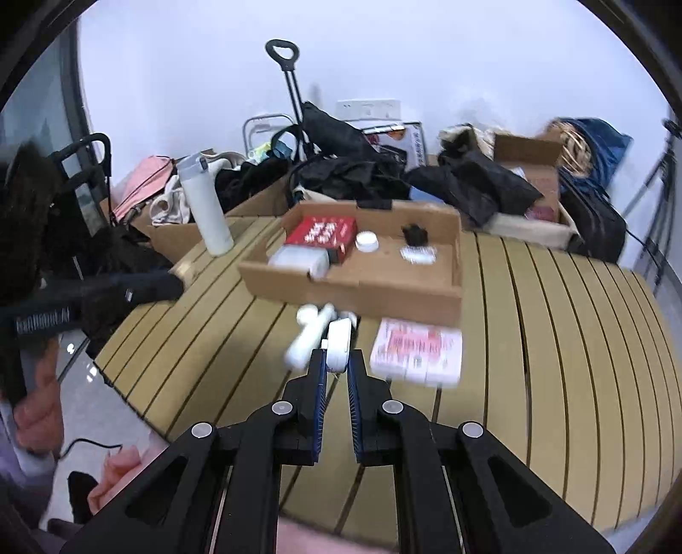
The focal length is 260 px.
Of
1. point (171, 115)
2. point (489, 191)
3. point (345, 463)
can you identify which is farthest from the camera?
point (171, 115)

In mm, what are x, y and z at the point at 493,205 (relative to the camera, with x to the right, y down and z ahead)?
(331, -176, 461)

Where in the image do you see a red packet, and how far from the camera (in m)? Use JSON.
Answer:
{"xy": [321, 232], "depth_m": 0.469}

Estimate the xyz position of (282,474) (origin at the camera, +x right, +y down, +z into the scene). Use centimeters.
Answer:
(-5.3, 18.5, 21.1)

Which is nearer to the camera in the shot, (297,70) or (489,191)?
(489,191)

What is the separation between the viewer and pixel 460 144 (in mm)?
659

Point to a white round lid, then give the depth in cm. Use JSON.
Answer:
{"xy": [366, 242], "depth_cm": 45.4}

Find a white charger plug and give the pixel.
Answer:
(339, 343)

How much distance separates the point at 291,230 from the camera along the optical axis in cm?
49.2

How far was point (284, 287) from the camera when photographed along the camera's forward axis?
363mm

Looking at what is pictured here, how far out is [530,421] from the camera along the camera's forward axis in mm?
204

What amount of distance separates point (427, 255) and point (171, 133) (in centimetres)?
158.2

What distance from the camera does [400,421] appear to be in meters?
0.071

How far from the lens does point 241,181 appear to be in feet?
2.351

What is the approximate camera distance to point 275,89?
85.7 centimetres

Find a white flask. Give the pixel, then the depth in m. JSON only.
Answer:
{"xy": [204, 205], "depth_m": 0.456}

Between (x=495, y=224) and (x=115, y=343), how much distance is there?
816mm

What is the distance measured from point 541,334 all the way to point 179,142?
68.93 inches

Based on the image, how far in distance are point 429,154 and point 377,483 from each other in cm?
99.1

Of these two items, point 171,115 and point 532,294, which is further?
point 171,115

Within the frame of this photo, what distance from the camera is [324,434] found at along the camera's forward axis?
24.1cm

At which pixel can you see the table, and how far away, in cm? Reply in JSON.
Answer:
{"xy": [554, 341], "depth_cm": 26.8}

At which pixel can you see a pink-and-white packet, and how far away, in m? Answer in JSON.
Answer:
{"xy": [415, 351], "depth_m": 0.283}
